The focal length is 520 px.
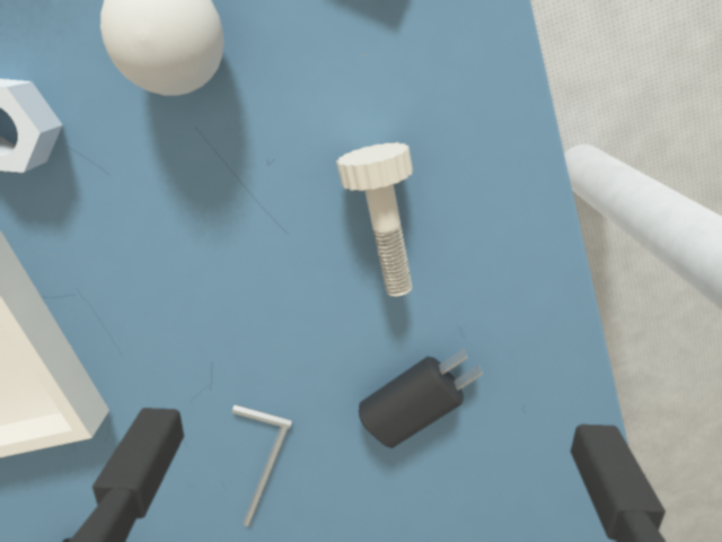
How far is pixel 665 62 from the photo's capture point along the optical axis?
38.40 inches

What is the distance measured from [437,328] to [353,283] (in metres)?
0.048

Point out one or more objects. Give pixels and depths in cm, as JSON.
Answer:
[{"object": "hex key", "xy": [272, 455], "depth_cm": 28.7}, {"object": "plug", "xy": [415, 399], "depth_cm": 25.0}, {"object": "bolt", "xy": [382, 204], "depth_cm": 20.7}, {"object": "ball", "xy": [164, 42], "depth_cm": 16.4}, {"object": "nut", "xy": [29, 124], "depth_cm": 19.6}]

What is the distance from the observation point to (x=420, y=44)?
200 millimetres

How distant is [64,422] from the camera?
0.265 m

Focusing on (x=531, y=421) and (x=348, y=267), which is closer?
(x=348, y=267)

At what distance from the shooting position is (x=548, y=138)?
0.215m

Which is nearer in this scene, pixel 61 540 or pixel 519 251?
pixel 519 251

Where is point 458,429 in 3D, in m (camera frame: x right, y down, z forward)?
(0.054, 0.087, 0.285)

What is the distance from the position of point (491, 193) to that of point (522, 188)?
14mm

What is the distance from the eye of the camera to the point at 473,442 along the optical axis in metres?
0.289

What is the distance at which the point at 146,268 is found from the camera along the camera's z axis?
24.1 cm

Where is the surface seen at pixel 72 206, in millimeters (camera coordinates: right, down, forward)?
(-127, -29, 228)

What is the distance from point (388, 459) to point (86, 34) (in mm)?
250

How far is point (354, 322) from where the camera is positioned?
0.254 meters

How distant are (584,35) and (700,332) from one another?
75.8 centimetres

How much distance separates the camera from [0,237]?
0.232 meters
